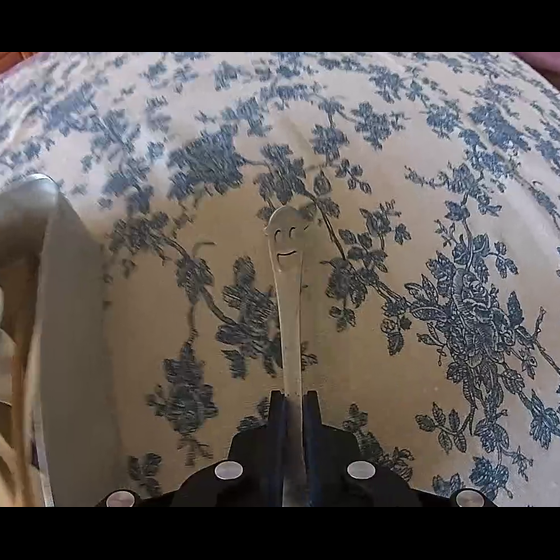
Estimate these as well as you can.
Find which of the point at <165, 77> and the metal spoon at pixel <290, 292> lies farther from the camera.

point at <165, 77>

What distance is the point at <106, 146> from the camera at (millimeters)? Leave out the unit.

228

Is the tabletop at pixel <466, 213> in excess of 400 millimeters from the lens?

no

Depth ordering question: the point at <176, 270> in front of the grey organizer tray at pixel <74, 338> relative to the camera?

no

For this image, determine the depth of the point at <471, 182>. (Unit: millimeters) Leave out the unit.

194

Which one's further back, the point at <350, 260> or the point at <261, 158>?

point at <261, 158>

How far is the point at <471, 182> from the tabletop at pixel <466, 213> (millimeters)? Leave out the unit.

30

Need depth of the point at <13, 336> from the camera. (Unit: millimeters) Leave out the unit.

148

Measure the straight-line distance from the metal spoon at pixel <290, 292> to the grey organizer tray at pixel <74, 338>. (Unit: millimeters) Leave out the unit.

92

